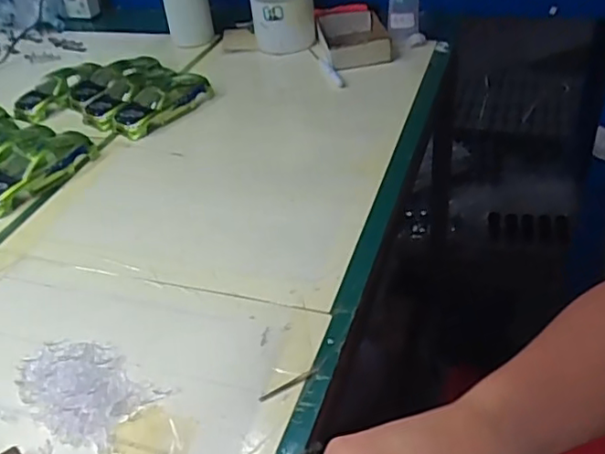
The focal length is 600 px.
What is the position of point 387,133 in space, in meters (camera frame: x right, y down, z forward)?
(0.091, -0.099, 0.638)

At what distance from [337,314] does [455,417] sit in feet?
0.602

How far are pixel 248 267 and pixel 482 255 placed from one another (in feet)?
2.595

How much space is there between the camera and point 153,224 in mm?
550

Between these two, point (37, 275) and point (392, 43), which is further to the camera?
point (392, 43)

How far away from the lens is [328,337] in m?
0.425

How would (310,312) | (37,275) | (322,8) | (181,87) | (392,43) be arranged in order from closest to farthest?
1. (310,312)
2. (37,275)
3. (181,87)
4. (392,43)
5. (322,8)

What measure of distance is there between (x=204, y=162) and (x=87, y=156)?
0.403 feet

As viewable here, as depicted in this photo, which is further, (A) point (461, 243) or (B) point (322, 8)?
(A) point (461, 243)

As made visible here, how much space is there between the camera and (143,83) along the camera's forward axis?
725 millimetres

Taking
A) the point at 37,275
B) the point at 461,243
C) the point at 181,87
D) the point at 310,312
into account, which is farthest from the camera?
the point at 461,243

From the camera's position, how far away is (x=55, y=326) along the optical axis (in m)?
0.454

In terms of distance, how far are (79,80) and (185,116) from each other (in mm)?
163

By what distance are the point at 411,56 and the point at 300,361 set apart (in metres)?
0.517

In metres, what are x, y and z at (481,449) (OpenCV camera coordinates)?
(0.076, 0.095, 0.255)

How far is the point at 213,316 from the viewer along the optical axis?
0.453m

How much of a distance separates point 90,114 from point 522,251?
0.830 metres

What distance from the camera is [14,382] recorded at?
1.365 ft

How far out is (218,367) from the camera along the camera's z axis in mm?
412

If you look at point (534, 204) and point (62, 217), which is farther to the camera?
point (534, 204)

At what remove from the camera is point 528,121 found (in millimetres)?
1444

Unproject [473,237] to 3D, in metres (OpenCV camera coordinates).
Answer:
(0.337, 0.020, 1.180)

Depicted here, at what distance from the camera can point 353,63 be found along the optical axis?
0.767 meters
